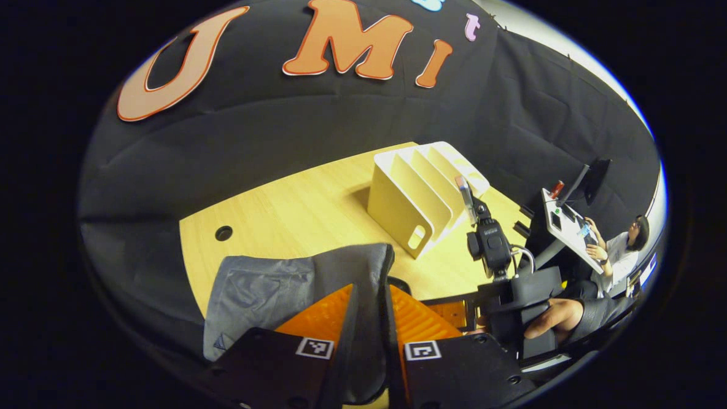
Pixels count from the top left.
**Question:** Relative to the camera, is the surface at <504, 182> nearer than the surface at <296, 153>? Reply YES or NO.
**Answer:** NO.

**Question:** i need the depth for the surface at <302, 254>
(in mm) No need to be exact.
**Answer:** 447 mm.

**Question:** Which is closest to the camera between the surface at <328, 239> and the surface at <465, 96>?
**Answer:** The surface at <328, 239>.

**Question:** please estimate depth for the surface at <223, 239>
(in mm) No need to be exact.
**Answer:** 432 mm.

